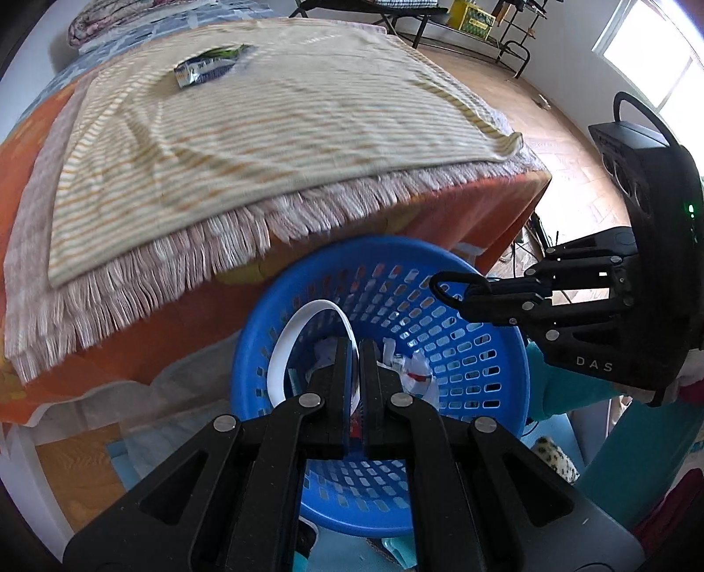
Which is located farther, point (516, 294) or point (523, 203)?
point (523, 203)

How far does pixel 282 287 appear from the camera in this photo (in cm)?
19.4

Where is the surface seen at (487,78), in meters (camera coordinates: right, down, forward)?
(0.978, -1.450, 1.400)

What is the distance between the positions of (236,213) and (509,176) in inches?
11.10

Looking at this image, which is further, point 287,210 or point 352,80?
point 352,80

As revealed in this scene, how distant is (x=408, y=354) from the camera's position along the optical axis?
39.1 centimetres

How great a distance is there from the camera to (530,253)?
2.087 ft

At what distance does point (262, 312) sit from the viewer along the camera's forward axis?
0.184m

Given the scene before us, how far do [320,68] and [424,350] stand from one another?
1.285 ft

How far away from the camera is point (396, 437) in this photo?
68mm

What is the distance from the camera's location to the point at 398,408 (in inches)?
2.97

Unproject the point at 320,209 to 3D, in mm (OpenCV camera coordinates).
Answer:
(-21, -43, 169)

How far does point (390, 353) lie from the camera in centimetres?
37.9

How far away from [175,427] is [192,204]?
1.262 feet

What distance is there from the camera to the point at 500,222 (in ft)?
1.227

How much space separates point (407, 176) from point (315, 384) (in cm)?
17.2

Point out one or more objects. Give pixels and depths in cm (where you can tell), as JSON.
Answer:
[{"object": "blue perforated basket", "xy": [479, 357], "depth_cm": 26.4}, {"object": "orange cover", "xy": [131, 325], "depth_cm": 12.5}, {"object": "striped cloth", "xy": [263, 131], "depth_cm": 18.2}, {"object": "fringed mat", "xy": [145, 281], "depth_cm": 12.3}, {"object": "blue-and-white wrapper", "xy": [206, 68], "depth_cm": 18.5}, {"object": "metal rack", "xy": [521, 50]}]

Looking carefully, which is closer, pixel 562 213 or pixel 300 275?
pixel 300 275
